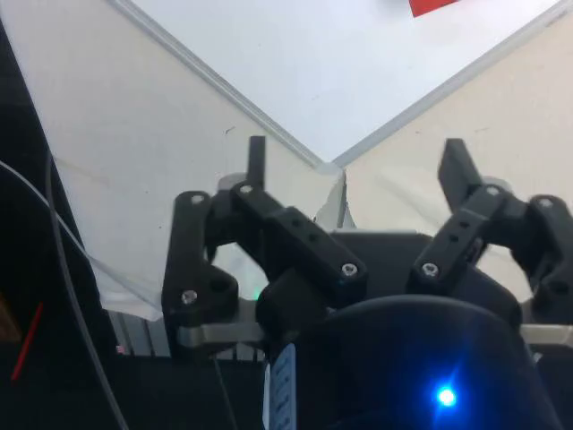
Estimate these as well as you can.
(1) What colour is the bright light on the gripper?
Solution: The bright light is blue.
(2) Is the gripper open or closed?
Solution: The gripper is open.
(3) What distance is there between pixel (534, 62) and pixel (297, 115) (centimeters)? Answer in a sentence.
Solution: It's about 25.6 cm.
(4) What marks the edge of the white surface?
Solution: A grey border strip
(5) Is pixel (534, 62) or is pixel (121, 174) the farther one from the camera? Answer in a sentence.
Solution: My answer is pixel (121, 174).
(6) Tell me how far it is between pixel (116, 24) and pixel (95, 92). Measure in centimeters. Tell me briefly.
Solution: Roughly 9.4 cm in a straight line.
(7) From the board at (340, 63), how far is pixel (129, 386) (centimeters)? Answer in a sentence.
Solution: That's roughly 77.7 cm.
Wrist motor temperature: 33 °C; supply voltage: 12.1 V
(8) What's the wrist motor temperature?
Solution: 33 °C
